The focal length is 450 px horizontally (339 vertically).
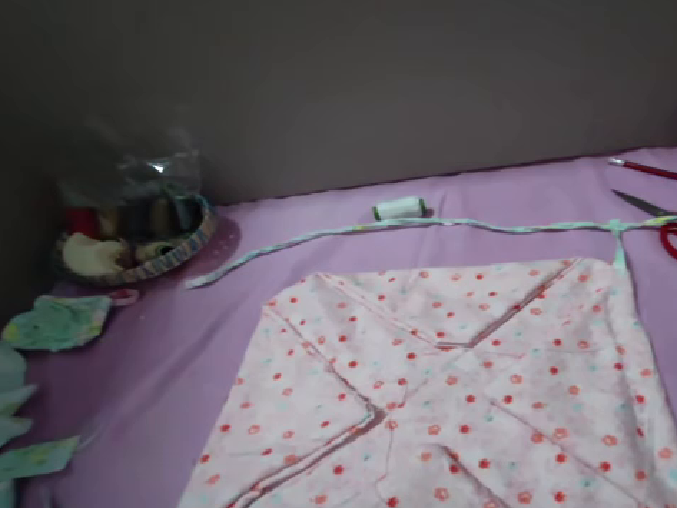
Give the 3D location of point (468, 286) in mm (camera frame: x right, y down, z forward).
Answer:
(110, 36, 369)

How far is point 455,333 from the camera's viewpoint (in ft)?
1.055

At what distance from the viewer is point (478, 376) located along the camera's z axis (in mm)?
290

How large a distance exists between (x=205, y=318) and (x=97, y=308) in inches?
4.39

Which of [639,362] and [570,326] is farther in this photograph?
[570,326]

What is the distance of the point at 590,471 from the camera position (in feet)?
0.703

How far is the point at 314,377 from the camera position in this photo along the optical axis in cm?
33.7

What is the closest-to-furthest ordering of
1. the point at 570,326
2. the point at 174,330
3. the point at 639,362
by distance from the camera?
1. the point at 639,362
2. the point at 570,326
3. the point at 174,330

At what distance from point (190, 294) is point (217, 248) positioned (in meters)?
0.090

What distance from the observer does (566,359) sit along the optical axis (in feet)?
0.915

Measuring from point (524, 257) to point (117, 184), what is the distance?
44.2 cm

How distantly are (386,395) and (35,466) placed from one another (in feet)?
0.835

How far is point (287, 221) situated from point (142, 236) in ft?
0.504

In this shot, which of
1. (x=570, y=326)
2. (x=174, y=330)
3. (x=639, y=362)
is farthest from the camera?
(x=174, y=330)

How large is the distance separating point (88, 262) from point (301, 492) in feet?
1.167

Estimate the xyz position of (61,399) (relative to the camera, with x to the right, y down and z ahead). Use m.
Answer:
(-0.220, 0.160, 0.392)

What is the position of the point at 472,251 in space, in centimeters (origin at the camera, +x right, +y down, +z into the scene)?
(12.8, -0.3, 41.9)

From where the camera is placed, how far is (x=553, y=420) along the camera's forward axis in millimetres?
238

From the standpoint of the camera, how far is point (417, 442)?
263 millimetres

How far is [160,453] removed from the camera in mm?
319

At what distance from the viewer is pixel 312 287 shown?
16.49 inches

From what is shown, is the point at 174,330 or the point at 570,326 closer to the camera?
the point at 570,326
